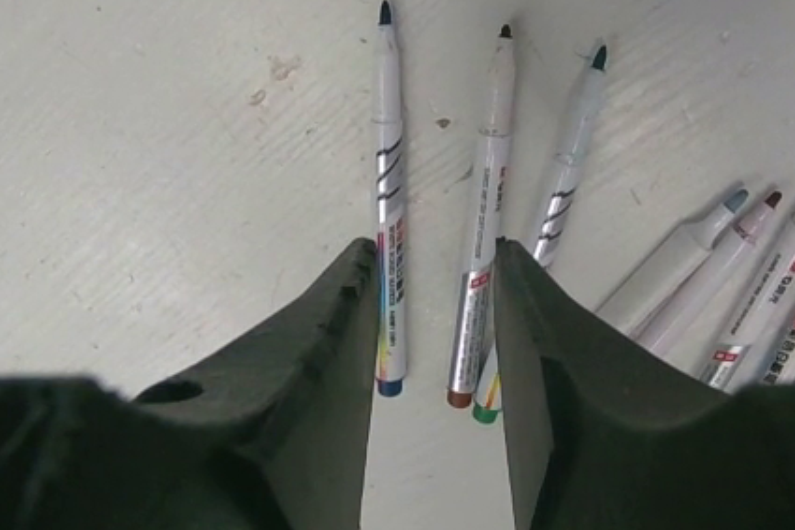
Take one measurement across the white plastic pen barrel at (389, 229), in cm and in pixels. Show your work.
Real size ≈ 13.4 cm
Opposite edges: (387, 2), (392, 396)
Size in the image = √((392 - 387)² + (396 - 2)²) = 394 px
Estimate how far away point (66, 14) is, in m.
0.233
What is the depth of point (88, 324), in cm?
27.3
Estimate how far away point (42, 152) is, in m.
0.251
